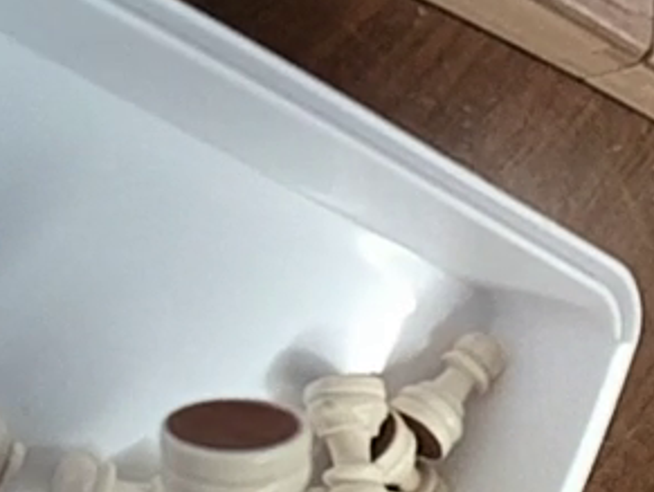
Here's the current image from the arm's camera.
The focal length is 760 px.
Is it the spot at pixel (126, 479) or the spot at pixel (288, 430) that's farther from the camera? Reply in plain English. Comparing the spot at pixel (288, 430) and the spot at pixel (126, 479), the more distant object is the spot at pixel (126, 479).
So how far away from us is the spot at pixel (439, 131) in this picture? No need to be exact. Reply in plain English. The spot at pixel (439, 131) appears at a camera distance of 17 cm.
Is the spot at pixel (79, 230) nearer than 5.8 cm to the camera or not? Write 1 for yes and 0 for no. 0
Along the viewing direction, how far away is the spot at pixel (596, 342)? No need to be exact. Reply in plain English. Measured from the camera, the spot at pixel (596, 342) is 14 cm away.
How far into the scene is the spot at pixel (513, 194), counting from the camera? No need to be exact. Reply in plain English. The spot at pixel (513, 194) appears at a camera distance of 18 cm.
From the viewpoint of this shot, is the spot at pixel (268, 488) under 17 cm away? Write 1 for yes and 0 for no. 1
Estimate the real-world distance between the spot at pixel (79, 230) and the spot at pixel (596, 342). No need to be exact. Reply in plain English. The real-world distance between the spot at pixel (79, 230) and the spot at pixel (596, 342) is approximately 10 cm.
